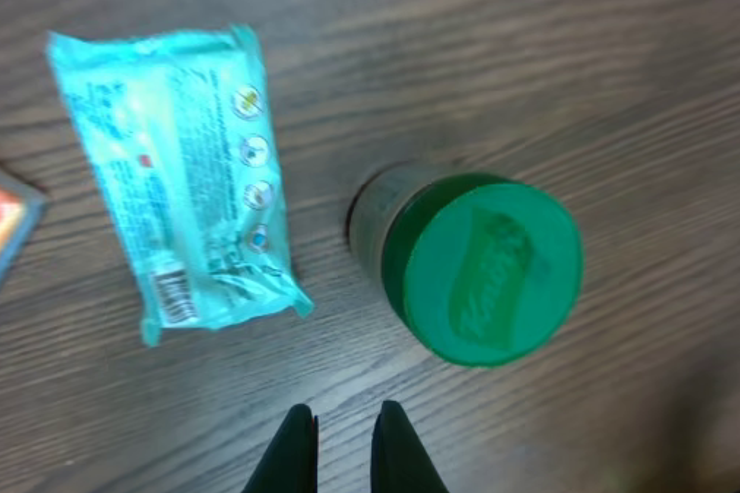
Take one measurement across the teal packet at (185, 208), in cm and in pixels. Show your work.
Actual size: about 12.1 cm
Opposite edges: (151, 39), (210, 328)
Apparent size = sqrt((210 - 151)^2 + (328 - 39)^2) = 295 px
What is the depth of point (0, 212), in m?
0.176
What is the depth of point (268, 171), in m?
0.191
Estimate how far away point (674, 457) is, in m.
0.320
